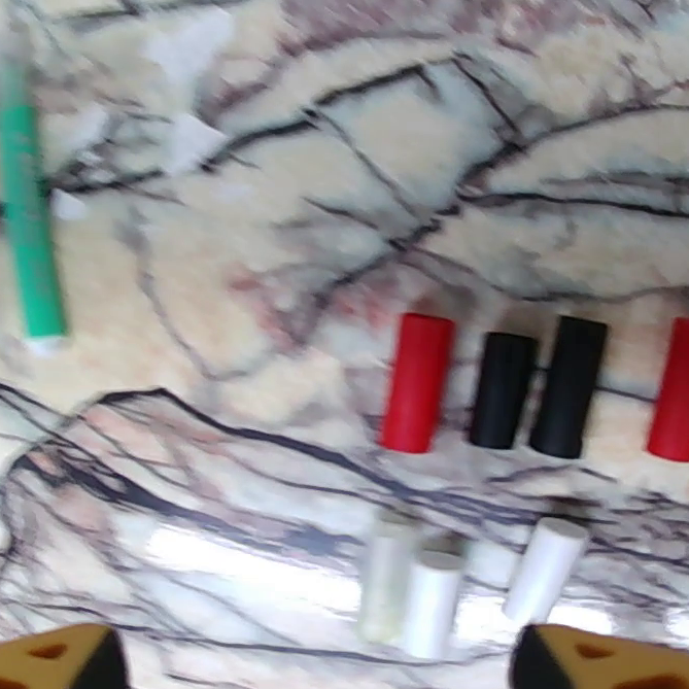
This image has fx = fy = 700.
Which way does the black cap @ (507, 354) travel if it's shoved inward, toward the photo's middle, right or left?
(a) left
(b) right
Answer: a
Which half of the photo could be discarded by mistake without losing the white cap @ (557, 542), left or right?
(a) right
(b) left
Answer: b
